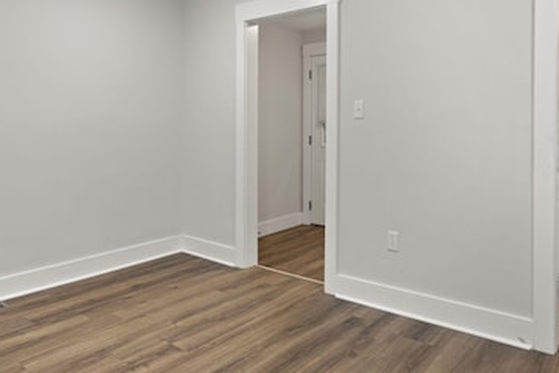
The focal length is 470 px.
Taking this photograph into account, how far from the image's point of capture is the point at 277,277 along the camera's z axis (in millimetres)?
3697

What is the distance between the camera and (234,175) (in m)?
3.88

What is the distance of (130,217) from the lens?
3.98 m

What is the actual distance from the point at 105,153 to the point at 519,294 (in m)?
3.04

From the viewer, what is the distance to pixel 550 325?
7.85 ft

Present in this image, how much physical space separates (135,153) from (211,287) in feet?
4.35

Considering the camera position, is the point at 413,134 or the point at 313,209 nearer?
the point at 413,134

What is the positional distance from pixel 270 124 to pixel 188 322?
2695mm

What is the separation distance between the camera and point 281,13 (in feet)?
10.9

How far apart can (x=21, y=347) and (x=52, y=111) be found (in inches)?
62.6

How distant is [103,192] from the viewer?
377 cm

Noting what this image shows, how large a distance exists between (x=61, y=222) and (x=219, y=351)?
1.73 m

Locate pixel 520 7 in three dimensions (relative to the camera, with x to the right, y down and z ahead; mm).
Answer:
(1264, -940, 2287)

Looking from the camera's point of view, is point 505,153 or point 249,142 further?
point 249,142

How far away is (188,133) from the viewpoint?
13.9 ft

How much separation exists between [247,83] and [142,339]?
1998 millimetres

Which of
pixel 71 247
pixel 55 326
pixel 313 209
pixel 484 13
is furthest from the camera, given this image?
pixel 313 209

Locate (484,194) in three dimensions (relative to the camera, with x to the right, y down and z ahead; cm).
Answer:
(114, 4, 255)

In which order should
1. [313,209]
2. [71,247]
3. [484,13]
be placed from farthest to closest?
[313,209], [71,247], [484,13]

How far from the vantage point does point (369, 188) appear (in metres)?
3.02

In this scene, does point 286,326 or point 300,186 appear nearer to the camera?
point 286,326

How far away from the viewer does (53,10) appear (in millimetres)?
3301

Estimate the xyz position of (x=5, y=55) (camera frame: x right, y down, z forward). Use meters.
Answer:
(-1.81, -0.88, 3.11)
